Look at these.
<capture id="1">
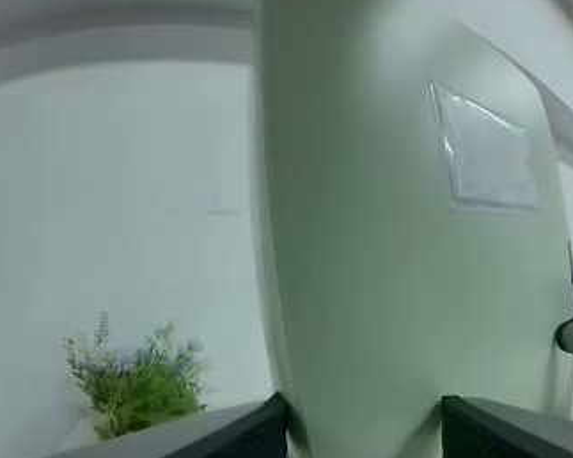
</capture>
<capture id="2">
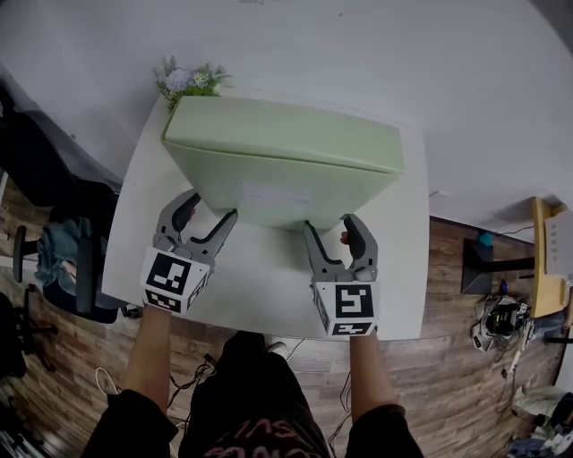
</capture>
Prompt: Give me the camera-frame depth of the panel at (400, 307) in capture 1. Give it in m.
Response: 0.084

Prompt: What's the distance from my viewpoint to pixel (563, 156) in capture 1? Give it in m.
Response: 0.838

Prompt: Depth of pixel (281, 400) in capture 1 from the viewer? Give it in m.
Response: 0.081

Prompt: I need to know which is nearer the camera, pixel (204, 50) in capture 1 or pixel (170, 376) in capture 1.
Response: pixel (170, 376) in capture 1

